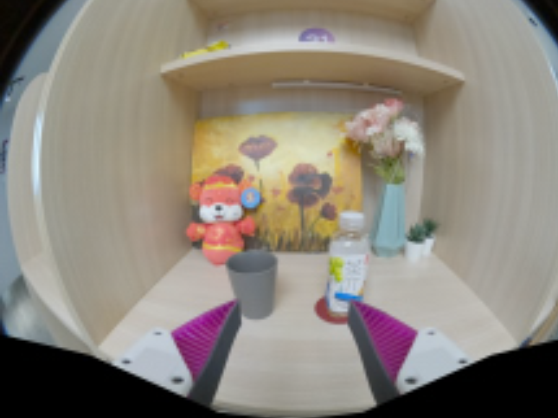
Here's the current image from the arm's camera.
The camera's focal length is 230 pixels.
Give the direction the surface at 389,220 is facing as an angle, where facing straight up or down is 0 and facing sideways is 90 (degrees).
87
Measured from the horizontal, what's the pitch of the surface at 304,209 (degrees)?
78
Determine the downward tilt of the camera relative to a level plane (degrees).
14
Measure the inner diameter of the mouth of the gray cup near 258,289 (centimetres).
8.3
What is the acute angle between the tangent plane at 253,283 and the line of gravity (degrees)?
10
